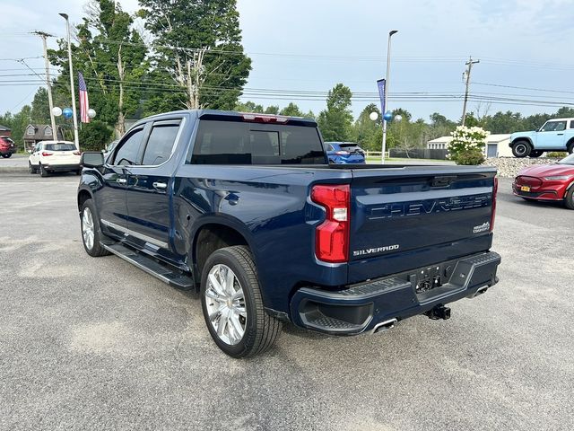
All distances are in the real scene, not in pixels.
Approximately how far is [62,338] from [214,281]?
55.5 inches

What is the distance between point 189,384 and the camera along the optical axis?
2812 millimetres

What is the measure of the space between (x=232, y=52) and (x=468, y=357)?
4571 cm

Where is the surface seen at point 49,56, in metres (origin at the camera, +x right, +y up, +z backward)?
(-24.15, 16.21, -42.31)

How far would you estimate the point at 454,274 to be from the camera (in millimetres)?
3133

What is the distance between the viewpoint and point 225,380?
288 centimetres

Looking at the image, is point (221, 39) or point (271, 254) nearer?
point (271, 254)

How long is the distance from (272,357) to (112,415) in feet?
3.87

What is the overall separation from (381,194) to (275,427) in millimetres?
1501

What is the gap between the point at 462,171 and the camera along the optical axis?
10.1 ft

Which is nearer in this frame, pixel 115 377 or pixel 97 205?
pixel 115 377

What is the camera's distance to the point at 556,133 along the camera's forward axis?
18922 mm

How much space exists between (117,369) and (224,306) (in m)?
0.87

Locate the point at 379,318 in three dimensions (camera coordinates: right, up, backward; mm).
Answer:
(564, -624, -2523)

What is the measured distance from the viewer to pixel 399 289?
102 inches

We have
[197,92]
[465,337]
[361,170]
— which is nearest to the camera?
[361,170]

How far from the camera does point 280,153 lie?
14.4ft

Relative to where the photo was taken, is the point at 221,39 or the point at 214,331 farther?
the point at 221,39

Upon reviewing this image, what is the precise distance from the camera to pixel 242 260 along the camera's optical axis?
9.77 feet

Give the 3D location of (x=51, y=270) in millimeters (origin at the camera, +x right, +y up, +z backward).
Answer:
(-3076, -721, -5430)

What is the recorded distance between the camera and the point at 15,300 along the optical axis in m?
4.36

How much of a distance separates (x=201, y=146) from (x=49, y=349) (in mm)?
2084

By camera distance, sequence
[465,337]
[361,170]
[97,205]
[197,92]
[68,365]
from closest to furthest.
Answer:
[361,170], [68,365], [465,337], [97,205], [197,92]
